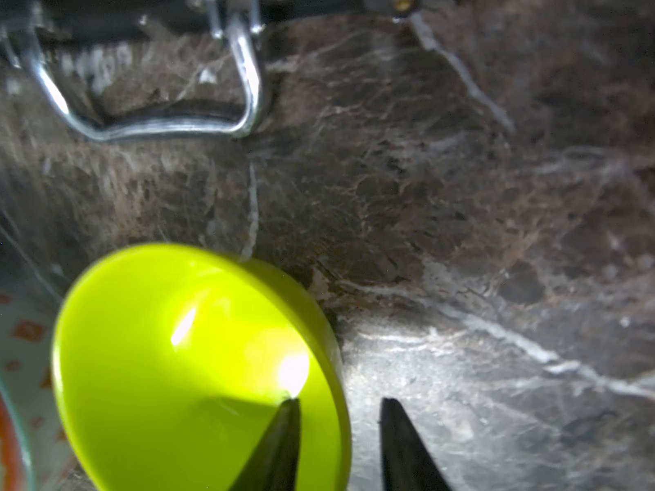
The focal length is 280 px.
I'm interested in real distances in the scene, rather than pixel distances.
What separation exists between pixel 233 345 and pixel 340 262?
63 mm

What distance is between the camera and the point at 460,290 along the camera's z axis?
0.11 meters

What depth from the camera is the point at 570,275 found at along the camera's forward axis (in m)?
0.10

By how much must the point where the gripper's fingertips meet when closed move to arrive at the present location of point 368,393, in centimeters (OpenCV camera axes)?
(1.6, 1.4, 3.7)

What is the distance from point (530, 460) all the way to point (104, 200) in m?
0.24

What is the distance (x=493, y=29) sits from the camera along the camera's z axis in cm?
9.8

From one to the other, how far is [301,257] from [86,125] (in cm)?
11.4

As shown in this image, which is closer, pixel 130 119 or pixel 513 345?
pixel 513 345

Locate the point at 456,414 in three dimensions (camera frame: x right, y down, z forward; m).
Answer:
(0.059, 0.072, 0.122)

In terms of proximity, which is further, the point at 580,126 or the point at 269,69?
the point at 269,69

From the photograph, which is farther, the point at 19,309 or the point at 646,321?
the point at 19,309

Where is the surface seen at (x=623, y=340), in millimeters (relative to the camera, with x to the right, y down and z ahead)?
(115, 34, 101)

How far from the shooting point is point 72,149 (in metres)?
0.15

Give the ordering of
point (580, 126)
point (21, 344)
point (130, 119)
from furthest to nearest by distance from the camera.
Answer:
point (130, 119) > point (21, 344) > point (580, 126)

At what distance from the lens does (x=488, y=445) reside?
12.0cm

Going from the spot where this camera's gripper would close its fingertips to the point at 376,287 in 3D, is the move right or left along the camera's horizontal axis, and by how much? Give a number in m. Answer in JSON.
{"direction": "right", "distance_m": 0.018}

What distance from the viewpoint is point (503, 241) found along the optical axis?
107 mm

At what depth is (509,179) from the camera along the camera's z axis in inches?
4.08

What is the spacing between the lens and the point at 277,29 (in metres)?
0.12

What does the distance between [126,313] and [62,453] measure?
7.2 centimetres

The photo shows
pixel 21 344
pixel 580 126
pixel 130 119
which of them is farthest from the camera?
pixel 130 119

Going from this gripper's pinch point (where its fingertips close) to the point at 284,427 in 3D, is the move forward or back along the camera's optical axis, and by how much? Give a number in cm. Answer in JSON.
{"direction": "back", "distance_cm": 1.7}

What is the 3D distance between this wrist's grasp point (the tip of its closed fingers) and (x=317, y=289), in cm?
5.0

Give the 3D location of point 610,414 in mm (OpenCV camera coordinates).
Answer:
(115, 64, 106)

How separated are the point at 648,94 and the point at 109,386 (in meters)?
0.22

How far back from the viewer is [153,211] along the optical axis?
146 millimetres

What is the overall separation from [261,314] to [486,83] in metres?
0.13
